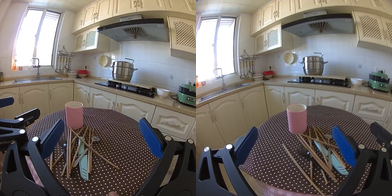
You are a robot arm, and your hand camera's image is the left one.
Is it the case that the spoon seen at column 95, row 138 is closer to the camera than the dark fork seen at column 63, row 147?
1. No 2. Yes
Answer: 1
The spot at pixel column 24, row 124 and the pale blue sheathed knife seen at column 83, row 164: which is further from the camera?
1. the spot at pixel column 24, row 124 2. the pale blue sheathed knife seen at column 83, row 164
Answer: 2
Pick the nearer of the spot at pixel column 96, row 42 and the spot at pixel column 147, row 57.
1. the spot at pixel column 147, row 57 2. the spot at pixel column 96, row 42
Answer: 1
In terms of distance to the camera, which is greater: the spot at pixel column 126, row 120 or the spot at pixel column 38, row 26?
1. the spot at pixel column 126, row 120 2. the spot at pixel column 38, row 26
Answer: 2
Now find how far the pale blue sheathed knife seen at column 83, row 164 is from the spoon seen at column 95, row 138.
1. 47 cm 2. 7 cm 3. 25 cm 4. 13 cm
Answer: 4
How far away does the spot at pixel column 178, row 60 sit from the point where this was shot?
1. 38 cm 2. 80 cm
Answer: 2
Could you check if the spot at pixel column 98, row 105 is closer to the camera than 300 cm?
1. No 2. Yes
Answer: 2
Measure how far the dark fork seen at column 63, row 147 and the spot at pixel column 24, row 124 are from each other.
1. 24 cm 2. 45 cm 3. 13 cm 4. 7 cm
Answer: 1
